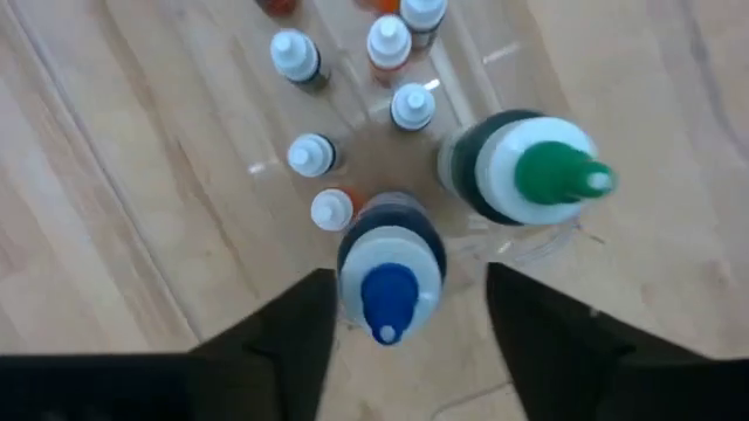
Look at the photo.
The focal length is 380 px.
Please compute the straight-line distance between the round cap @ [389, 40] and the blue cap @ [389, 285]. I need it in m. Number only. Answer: 0.11
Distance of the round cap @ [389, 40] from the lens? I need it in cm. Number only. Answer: 15
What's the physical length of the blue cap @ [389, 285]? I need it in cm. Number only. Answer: 2
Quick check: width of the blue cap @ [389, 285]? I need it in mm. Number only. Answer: 12
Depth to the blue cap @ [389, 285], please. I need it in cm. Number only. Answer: 9
